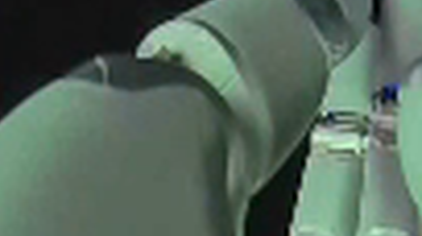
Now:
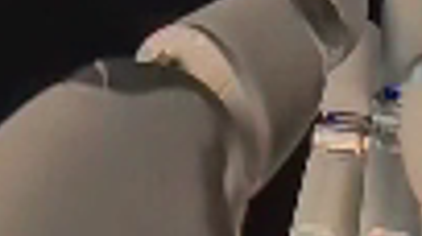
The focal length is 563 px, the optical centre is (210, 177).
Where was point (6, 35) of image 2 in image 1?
out of view
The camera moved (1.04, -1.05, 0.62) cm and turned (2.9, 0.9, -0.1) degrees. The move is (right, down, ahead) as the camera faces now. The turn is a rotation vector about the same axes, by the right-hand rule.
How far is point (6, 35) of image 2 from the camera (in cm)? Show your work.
Match in image 1: out of view, so can't triangulate
Estimated depth: about 67.8 cm
